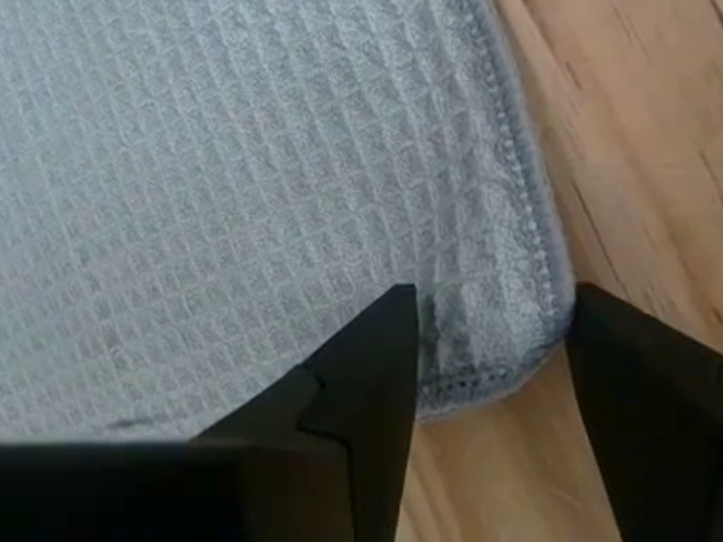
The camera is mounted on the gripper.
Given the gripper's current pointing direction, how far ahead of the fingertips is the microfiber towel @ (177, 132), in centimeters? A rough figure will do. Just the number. 4
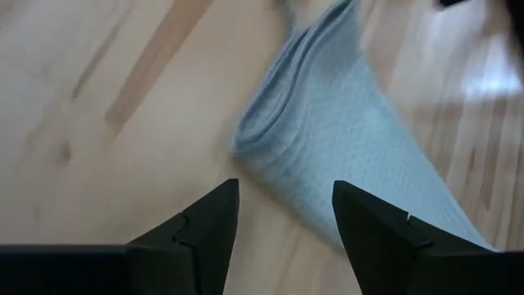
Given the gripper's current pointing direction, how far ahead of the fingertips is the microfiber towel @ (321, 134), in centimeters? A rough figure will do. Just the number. 6
